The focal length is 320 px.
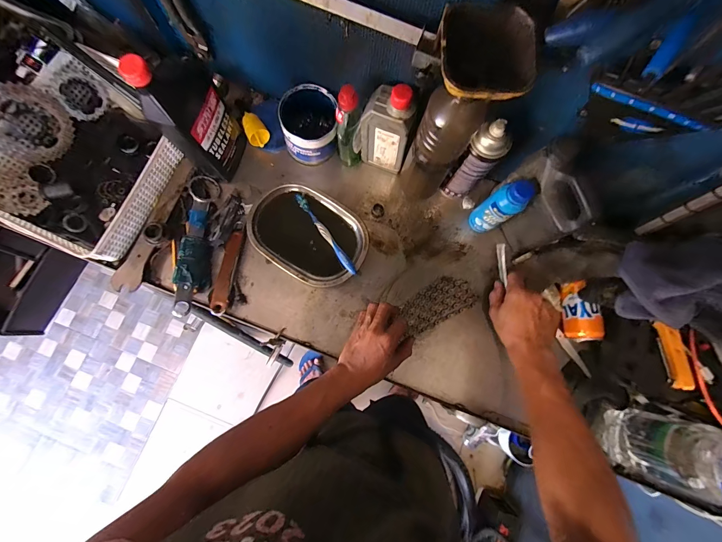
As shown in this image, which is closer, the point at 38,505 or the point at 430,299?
the point at 430,299

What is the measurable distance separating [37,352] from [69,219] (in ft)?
3.975

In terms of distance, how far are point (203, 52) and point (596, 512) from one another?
861 mm

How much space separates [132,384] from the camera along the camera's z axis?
1.349 metres

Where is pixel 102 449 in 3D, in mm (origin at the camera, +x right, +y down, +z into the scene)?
(-1032, 715, 1284)

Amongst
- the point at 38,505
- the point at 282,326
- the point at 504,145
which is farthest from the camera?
the point at 38,505

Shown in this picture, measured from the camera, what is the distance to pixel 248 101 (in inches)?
25.05

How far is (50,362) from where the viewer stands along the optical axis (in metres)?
1.343

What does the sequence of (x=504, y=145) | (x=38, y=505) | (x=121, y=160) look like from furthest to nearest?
1. (x=38, y=505)
2. (x=121, y=160)
3. (x=504, y=145)

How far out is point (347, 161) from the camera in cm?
61.5

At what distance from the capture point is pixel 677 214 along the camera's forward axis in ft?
1.466

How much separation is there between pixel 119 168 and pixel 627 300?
908 millimetres

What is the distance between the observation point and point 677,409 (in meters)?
0.481

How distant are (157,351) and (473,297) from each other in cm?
136.7

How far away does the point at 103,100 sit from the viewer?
0.613 m

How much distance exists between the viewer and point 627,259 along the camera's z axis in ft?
1.588

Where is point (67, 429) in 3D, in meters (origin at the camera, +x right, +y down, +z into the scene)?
(-1.194, 0.643, 1.304)

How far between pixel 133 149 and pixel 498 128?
65.1 centimetres

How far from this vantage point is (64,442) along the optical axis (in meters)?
1.304

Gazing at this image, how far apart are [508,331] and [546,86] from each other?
13.78 inches

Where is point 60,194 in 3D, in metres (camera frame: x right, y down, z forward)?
(-0.541, -0.137, 0.578)

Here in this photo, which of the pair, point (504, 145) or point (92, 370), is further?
point (92, 370)

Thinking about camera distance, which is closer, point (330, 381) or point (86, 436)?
point (330, 381)
